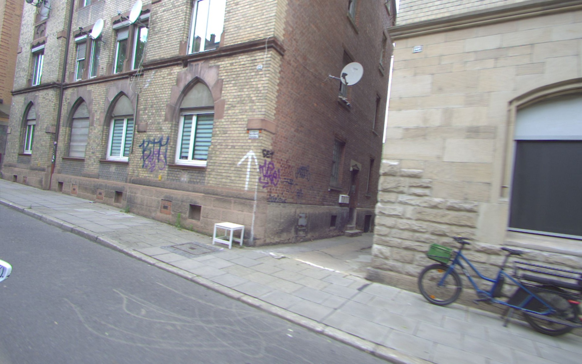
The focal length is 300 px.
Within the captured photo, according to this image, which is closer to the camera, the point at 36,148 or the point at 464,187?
the point at 464,187

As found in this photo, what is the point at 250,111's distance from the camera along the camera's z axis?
7.64 metres

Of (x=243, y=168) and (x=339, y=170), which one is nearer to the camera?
(x=243, y=168)

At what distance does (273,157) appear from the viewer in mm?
7797

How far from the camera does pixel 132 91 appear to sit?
10.8 m

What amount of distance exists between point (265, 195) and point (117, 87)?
26.1 ft

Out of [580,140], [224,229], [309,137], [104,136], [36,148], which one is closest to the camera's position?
[580,140]

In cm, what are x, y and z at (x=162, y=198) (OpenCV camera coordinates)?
(-392, 24, 905)

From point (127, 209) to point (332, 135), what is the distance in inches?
291

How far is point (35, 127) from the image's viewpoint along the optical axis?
14190mm

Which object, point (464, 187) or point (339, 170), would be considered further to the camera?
point (339, 170)

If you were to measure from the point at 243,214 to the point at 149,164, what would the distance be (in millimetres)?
4280

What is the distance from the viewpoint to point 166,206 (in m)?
8.94

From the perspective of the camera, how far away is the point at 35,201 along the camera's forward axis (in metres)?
9.81

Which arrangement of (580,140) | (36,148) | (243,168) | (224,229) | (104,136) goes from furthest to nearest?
(36,148), (104,136), (243,168), (224,229), (580,140)

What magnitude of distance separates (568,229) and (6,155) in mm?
25938

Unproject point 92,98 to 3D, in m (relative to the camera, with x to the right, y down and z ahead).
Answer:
(-8.15, -3.61, 12.21)

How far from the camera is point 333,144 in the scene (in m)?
11.1

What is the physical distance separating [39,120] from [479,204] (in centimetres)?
1791

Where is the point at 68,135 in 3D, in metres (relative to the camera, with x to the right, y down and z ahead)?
(-9.94, -2.34, 13.27)

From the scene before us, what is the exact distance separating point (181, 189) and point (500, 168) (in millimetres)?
7684

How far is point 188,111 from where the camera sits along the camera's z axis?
9.12 meters

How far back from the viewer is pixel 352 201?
14050 mm
